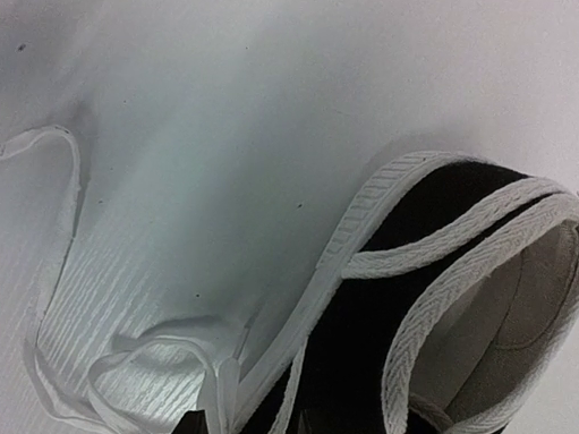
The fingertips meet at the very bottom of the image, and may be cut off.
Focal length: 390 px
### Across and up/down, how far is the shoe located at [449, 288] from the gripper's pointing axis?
right 4.9 cm, then up 3.6 cm

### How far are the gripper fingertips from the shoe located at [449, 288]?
around 6.2 cm

